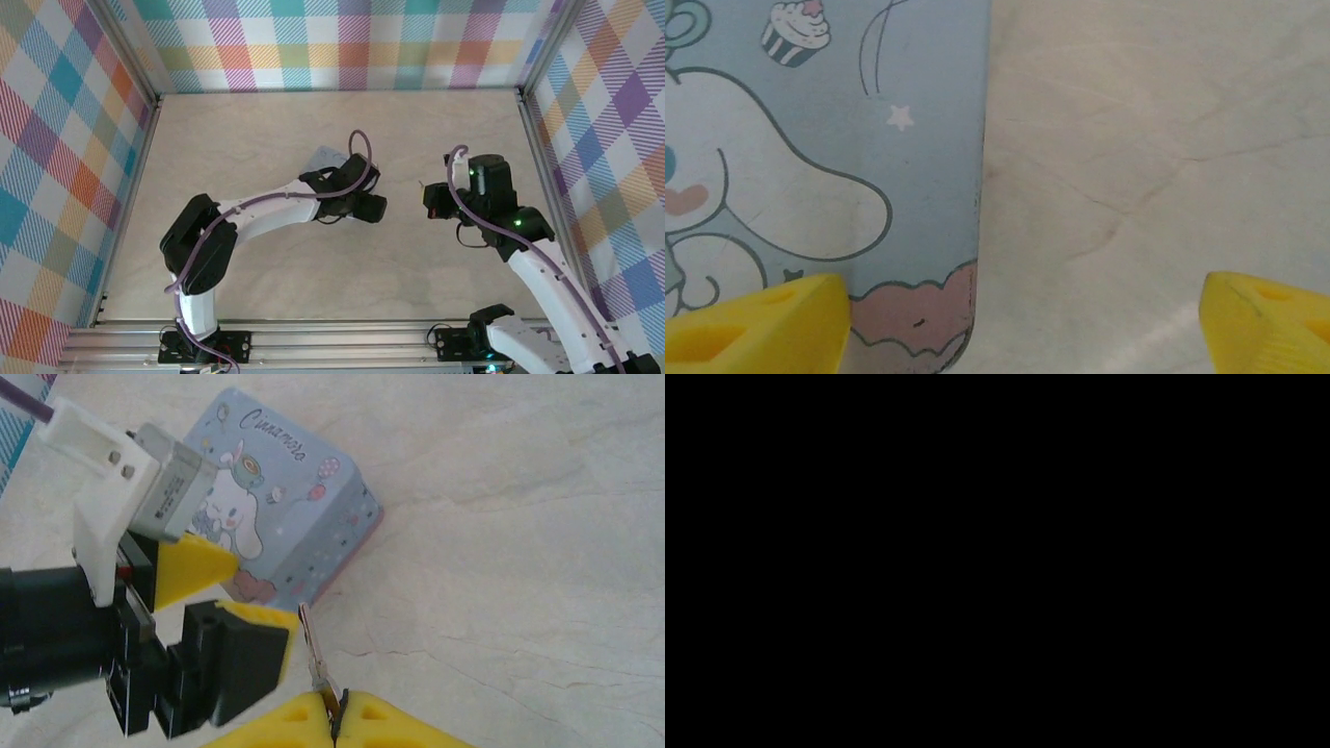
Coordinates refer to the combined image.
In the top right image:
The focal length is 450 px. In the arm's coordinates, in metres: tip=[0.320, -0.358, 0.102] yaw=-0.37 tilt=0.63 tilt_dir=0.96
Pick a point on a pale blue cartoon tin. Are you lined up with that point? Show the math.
Pale blue cartoon tin: pixel (824, 82)
Where the gripper would land if it went straight down: (986, 251)
Error right in the image ~ -0.042 m
Error up in the image ~ 0.046 m
Image right, in the arm's axes = (cos(yaw), sin(yaw)) = (cos(-0.37), sin(-0.37)) = (0.932, -0.362)
Image up, in the arm's axes = (-sin(yaw), cos(yaw)) = (0.362, 0.932)
Move = error right * image right + error up * image up = -0.042 * (0.932, -0.362) + 0.046 * (0.362, 0.932) = (-0.022, 0.058) m
New position = tip + move = (0.320, -0.358) + (-0.022, 0.058) = (0.298, -0.300) m
Distance to move = sqrt((-0.022)**2 + 0.058**2) = 0.062 m
Lined up (within 0.02 m)? 0.062 >= 0.02, so no
